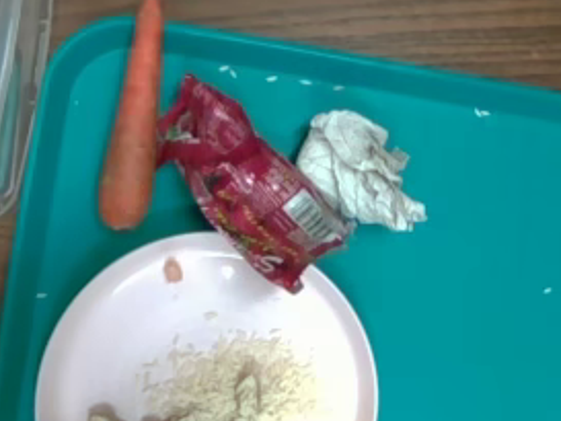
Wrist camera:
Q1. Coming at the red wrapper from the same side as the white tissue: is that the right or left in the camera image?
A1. right

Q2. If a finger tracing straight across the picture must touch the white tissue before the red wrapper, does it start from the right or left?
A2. right

